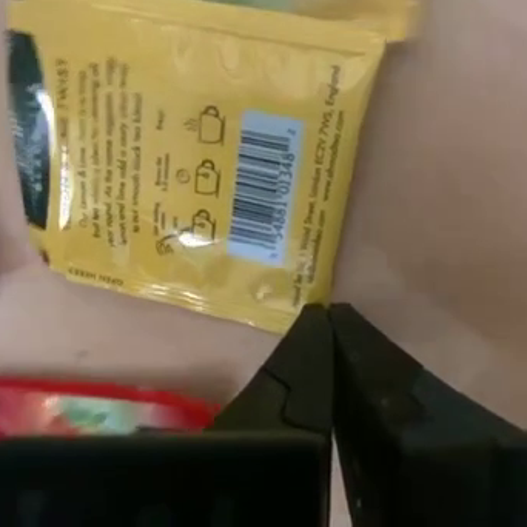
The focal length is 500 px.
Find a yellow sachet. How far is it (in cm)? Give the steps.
Position in the image: (204, 173)
Edges: (17, 131), (349, 181)
Size in the image = sqrt((349 - 17)^2 + (181 - 131)^2) = 336 px
True size ≈ 7.3 cm
Distance = focal length * true size / size in the image = 500 * 7.3 / 336 = 10.9 cm
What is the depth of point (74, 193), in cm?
11.0
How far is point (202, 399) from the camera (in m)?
0.121
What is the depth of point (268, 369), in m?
0.075
